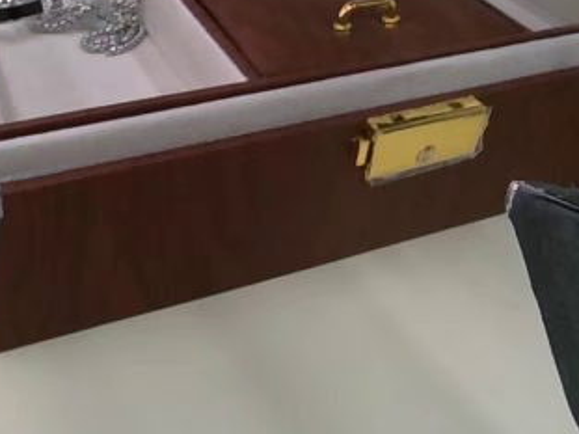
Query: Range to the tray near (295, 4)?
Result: 8.0 inches
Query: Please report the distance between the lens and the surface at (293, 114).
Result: 6.9 inches
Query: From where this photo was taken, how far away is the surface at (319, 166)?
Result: 7.3 inches
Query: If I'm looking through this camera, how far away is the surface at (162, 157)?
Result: 6.4 inches
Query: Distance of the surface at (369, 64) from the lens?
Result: 7.2 inches
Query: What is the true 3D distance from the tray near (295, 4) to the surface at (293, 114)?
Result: 1.8 inches
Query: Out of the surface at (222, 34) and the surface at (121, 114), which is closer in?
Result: the surface at (121, 114)
